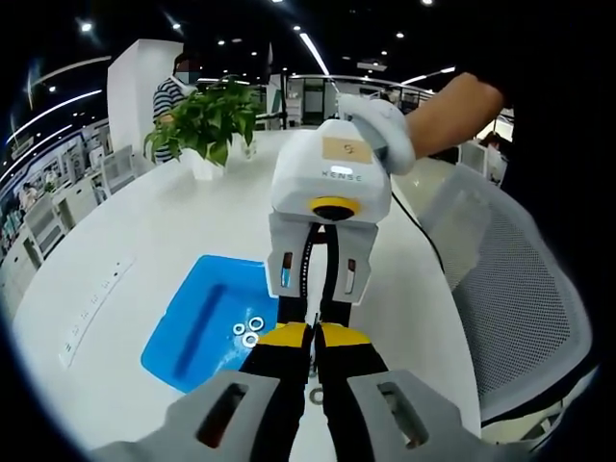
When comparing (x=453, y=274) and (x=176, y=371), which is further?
(x=453, y=274)

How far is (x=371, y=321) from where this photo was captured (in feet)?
0.741

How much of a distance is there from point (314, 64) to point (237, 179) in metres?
5.454

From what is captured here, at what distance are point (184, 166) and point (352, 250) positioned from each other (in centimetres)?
94.8

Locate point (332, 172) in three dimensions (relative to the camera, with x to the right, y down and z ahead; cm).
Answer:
(0.9, -2.8, 9.1)

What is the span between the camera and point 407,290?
26.4cm

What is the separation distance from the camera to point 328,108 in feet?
17.157

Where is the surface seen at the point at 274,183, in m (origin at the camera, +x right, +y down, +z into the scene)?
(-0.021, -0.027, 0.109)

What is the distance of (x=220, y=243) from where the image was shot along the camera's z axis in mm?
343

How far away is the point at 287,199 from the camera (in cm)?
10.7

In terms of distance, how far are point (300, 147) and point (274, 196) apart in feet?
0.106

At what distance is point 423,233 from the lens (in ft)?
1.246

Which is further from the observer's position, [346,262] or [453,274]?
[453,274]

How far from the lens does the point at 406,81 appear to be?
4.067m

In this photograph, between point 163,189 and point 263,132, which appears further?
point 263,132

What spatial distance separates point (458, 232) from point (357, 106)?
36.3cm

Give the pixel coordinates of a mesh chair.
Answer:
(520, 288)

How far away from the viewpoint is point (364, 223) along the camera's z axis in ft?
0.490
